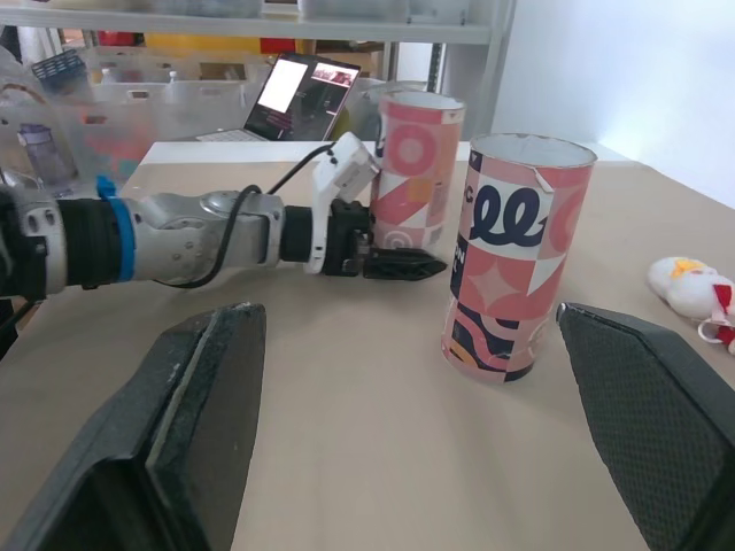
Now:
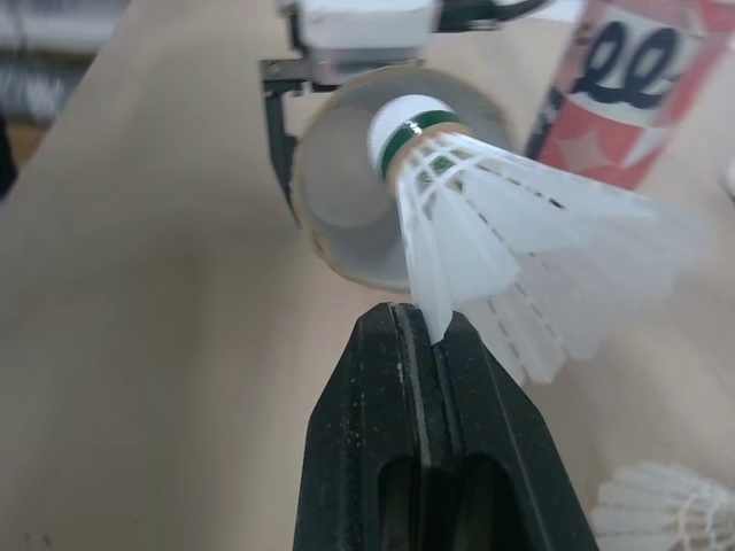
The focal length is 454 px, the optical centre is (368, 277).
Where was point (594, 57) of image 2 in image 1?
[481, 211]
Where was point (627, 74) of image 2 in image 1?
[505, 222]
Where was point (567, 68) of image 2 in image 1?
[465, 219]
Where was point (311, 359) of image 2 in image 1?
[269, 516]
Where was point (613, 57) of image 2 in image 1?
[491, 211]
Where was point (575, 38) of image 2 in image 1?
[465, 197]
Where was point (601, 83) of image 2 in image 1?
[491, 230]
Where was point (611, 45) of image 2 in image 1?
[488, 202]
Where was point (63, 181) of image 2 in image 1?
[47, 370]
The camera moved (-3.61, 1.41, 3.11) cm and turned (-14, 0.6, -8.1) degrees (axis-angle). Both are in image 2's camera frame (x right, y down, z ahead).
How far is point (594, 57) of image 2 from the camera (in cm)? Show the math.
In image 1: (481, 211)
Lens distortion: small
Corrected for the turn = (481, 211) rotated by (14, -0.6, 8.1) degrees = (500, 110)
Parallax in x = 500 - 594 = -94 px
Pixels from centre = 500 - 368 = 132 px
Depth = (focal length · move right - pixels from centre · move ahead) / parallax = (454 · (-3.61) - 132 · 3.11) / (-94) = (-1638.94 - 410.52) / (-94) = -2049.46 / (-94) = 21.8 cm
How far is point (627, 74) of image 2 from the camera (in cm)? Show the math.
In image 1: (505, 222)
Lens distortion: small
Corrected for the turn = (505, 222) rotated by (14, -0.6, 8.1) degrees = (522, 126)
Parallax in x = 522 - 627 = -105 px
Pixels from centre = 522 - 368 = 154 px
Depth = (focal length · move right - pixels from centre · move ahead) / parallax = (454 · (-3.61) - 154 · 3.11) / (-105) = (-1638.94 - 478.94) / (-105) = -2117.88 / (-105) = 20.2 cm
